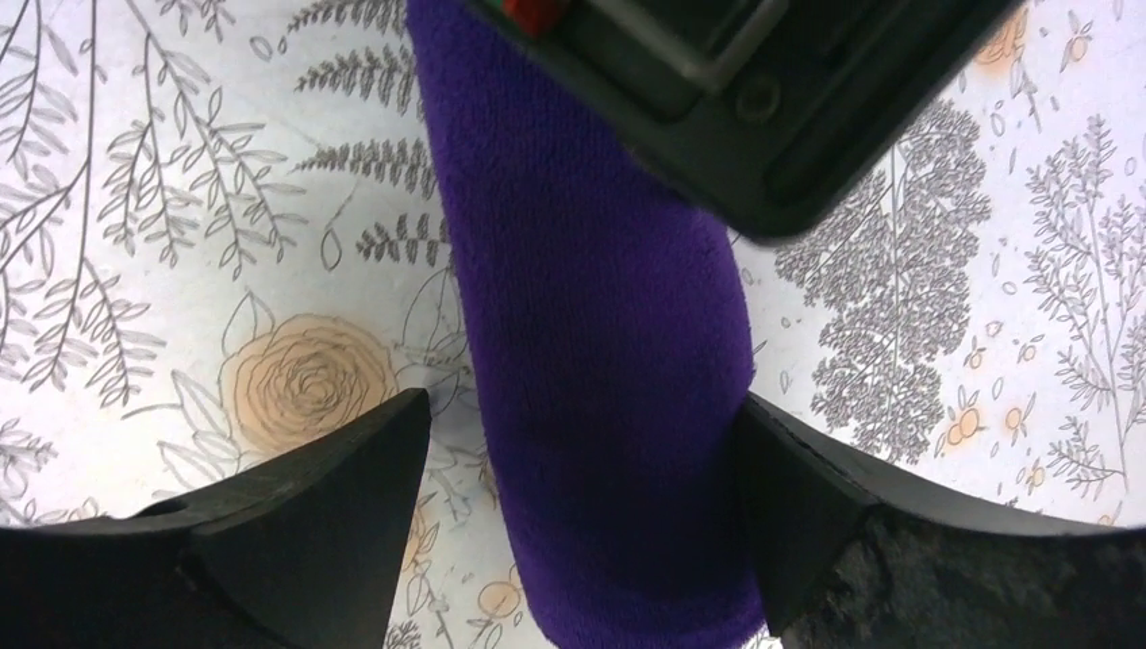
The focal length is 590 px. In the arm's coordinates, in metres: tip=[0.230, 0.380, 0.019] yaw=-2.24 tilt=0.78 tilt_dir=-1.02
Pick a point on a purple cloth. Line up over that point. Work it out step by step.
Purple cloth: at (603, 294)
Where the gripper would land: (575, 399)
Gap right in the picture ~ -0.005 m, ignoring height (the point only appears right of the landing spot because of the viewpoint)
Gap up in the picture ~ 0.030 m
Picture right, in the arm's axes = (cos(yaw), sin(yaw)) = (cos(-2.24), sin(-2.24)) = (-0.620, -0.784)
Picture up, in the arm's axes = (-sin(yaw), cos(yaw)) = (0.784, -0.620)
Move = gap right * picture right + gap up * picture up = -0.005 * (-0.620, -0.784) + 0.030 * (0.784, -0.620) = (0.027, -0.015) m
Goal = tip + move = (0.230, 0.380) + (0.027, -0.015) = (0.257, 0.365) m
Distance to move = sqrt(0.027**2 + (-0.015)**2) = 0.031 m
Already lined up (within 0.02 m)? 0.031 >= 0.02, so no
